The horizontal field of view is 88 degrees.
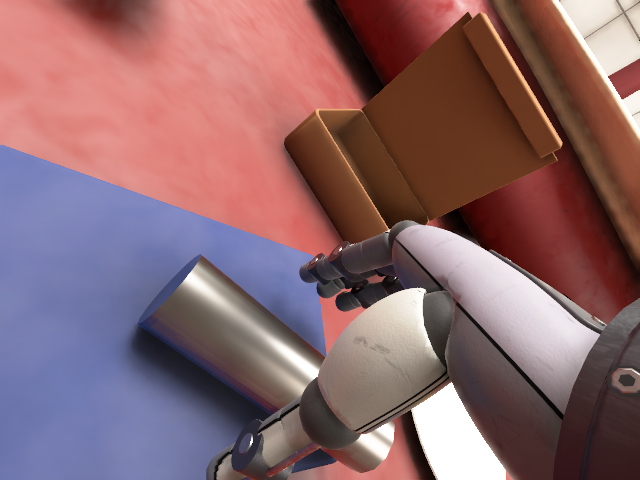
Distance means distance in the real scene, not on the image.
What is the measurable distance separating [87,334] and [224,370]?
5.2 cm

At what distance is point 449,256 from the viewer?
0.288 ft

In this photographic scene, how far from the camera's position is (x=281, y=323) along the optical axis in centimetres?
15.0

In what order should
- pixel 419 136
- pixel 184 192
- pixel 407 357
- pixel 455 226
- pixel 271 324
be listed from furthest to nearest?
pixel 455 226 → pixel 419 136 → pixel 184 192 → pixel 271 324 → pixel 407 357

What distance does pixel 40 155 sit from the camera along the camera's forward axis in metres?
0.165

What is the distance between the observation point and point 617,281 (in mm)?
545

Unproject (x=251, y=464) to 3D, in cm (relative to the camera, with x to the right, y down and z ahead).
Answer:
(-1.9, 6.3, 9.3)

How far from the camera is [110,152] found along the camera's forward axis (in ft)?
0.634

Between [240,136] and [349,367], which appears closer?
[349,367]

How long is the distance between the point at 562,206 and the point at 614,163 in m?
0.093

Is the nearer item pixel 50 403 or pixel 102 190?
pixel 50 403

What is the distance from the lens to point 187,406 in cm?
13.8

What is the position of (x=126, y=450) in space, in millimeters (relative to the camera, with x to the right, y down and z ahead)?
(-69, 75, 117)

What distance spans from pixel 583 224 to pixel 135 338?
0.627 meters

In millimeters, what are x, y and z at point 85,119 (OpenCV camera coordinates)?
(-135, -70, 191)

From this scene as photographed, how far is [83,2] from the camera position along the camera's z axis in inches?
8.93

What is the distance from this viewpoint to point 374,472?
23.3 centimetres

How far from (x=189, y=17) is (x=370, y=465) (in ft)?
1.251

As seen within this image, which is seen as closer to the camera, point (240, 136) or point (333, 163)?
point (240, 136)

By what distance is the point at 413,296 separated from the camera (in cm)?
8.0

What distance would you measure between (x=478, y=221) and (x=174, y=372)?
559mm

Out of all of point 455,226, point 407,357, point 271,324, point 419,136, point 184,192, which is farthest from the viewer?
point 455,226

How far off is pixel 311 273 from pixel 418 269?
8.4cm
